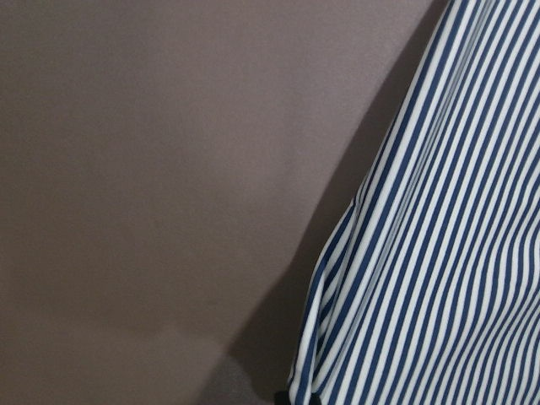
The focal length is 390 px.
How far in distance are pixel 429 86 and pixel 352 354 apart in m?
0.123

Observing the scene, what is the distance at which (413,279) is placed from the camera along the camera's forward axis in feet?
0.600

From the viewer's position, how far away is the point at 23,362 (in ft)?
0.546

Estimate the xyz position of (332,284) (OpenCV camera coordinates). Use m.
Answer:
(0.027, 0.034, 0.168)

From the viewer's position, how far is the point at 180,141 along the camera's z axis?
0.177m

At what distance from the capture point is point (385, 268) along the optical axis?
179 mm

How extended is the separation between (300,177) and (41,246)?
11.8 centimetres

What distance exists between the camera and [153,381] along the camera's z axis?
6.95 inches

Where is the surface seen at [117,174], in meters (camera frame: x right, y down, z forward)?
(-0.067, -0.013, 0.172)

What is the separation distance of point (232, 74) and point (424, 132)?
0.089 meters

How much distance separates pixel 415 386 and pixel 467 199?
0.092m

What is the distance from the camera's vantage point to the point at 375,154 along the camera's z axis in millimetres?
194

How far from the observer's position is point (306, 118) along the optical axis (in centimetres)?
18.7

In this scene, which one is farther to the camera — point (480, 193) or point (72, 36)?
point (480, 193)

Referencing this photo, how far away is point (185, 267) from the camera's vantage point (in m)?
0.178

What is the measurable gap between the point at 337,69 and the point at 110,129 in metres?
0.109

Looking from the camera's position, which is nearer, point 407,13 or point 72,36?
point 72,36

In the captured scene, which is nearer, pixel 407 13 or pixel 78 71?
pixel 78 71

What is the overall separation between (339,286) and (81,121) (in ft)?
0.430

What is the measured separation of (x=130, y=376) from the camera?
6.87 inches

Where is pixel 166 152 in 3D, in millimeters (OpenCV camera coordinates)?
(-46, -24, 176)
